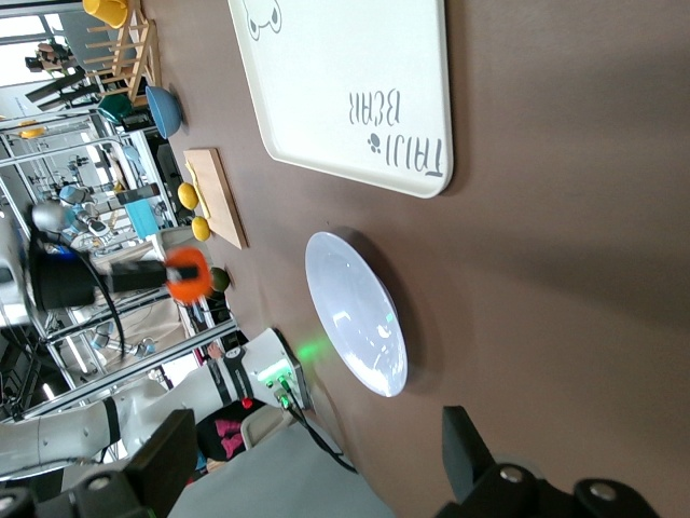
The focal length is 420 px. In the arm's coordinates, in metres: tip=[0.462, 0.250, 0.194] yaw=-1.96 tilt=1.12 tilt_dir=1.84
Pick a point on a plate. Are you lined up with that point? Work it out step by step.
Plate: at (353, 304)
Going straight down, the gripper lands at: (608, 248)
Offset right in the image ≈ -0.250 m
Offset up in the image ≈ -0.260 m
Image right, in the arm's axes = (cos(yaw), sin(yaw)) = (cos(-1.96), sin(-1.96)) = (-0.379, -0.925)
Image up, in the arm's axes = (-sin(yaw), cos(yaw)) = (0.925, -0.379)
Move = offset right * image right + offset up * image up = -0.250 * (-0.379, -0.925) + (-0.260) * (0.925, -0.379) = (-0.146, 0.330) m
Target = tip + move = (0.462, 0.250) + (-0.146, 0.330) = (0.316, 0.580) m
Distance to move = sqrt((-0.146)^2 + 0.330^2) = 0.361 m
Lined up (within 0.02 m)? 0.361 >= 0.02, so no
